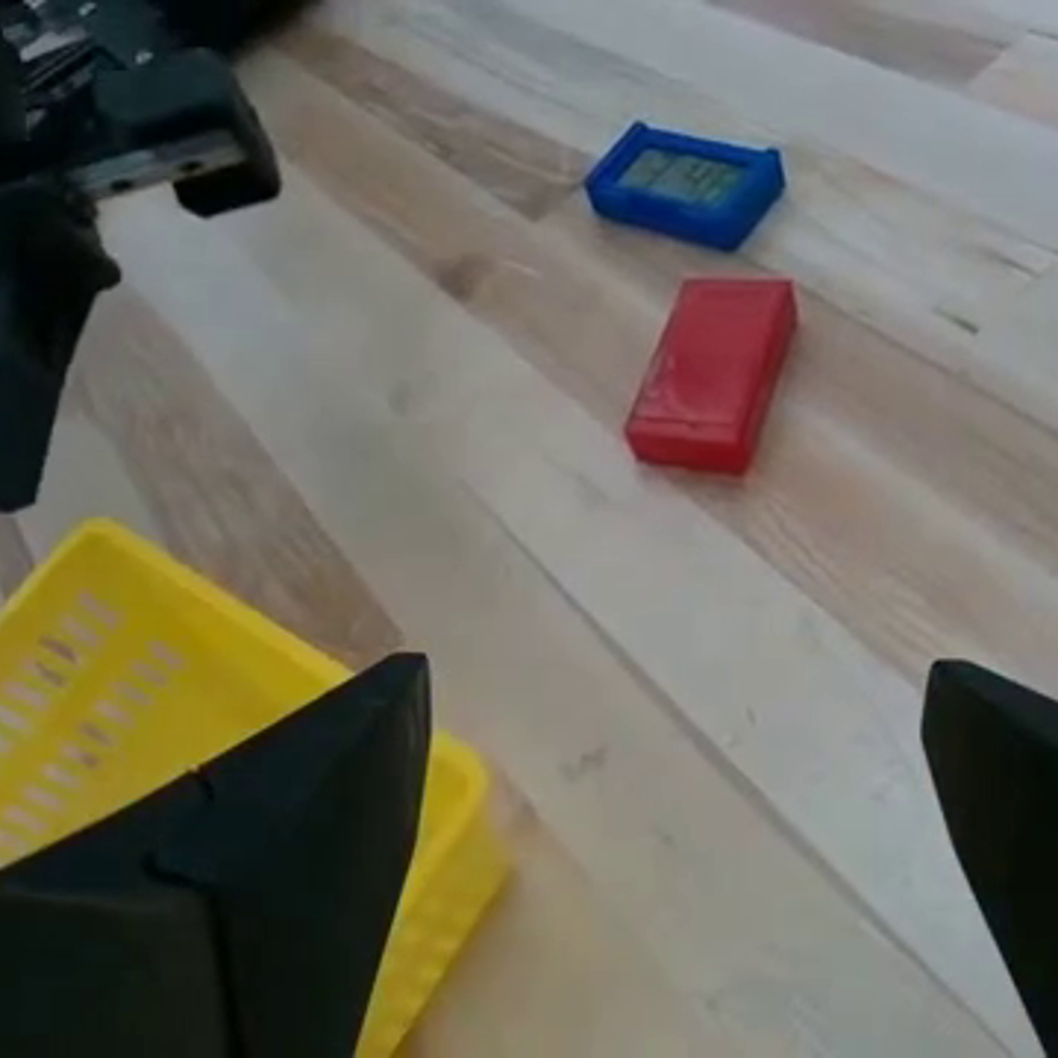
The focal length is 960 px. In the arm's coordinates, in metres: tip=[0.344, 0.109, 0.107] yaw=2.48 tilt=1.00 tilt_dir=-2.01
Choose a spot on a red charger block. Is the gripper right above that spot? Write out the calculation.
Red charger block: pixel (703, 395)
Spot straight below the gripper: (821, 927)
Error right in the image ≈ -0.013 m
Error up in the image ≈ 0.141 m
Image right, in the arm's axes = (cos(yaw), sin(yaw)) = (cos(2.48), sin(2.48)) = (-0.789, 0.614)
Image up, in the arm's axes = (-sin(yaw), cos(yaw)) = (-0.614, -0.789)
Move = error right × image right + error up × image up = -0.013 × (-0.789, 0.614) + 0.141 × (-0.614, -0.789) = (-0.076, -0.119) m
Goal = tip + move = (0.344, 0.109) + (-0.076, -0.119) = (0.268, -0.010) m
Length of the move = √((-0.076)² + (-0.119)²) = 0.141 m
Lined up (within 0.02 m)? 0.141 ≥ 0.02, so no
